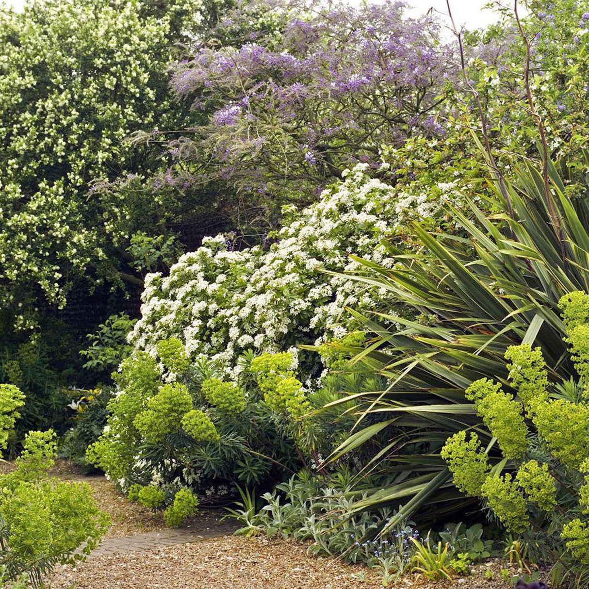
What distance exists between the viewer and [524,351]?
10.4ft

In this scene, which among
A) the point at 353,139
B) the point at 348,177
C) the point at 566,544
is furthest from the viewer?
the point at 353,139

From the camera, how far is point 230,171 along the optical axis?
30.6ft

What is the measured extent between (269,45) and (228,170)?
2243 mm

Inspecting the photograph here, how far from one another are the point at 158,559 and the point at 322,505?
1.03 meters

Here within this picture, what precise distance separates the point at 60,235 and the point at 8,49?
2.70 m

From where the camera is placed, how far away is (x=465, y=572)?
3637mm

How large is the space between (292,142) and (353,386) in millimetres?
4854

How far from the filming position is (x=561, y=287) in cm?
421

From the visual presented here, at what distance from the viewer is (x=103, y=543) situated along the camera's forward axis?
4.99 m

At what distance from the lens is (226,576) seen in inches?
160

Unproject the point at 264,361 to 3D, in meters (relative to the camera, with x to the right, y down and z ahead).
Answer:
(-0.19, 0.43, 4.79)

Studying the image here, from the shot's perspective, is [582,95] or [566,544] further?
[582,95]

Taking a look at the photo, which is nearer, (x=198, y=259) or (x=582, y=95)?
(x=582, y=95)

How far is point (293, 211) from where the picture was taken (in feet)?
24.6

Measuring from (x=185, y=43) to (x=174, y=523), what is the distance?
7.90 metres

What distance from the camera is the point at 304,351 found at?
5836 mm

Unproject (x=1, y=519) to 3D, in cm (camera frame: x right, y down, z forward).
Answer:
(-131, 100, 330)

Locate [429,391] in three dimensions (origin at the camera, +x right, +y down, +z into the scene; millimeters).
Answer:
(756, 544, 4164)

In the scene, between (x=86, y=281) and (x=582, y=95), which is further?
(x=86, y=281)

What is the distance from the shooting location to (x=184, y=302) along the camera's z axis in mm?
6914

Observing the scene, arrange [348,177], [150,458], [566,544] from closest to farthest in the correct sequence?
1. [566,544]
2. [150,458]
3. [348,177]

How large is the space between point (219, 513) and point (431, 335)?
2314 millimetres
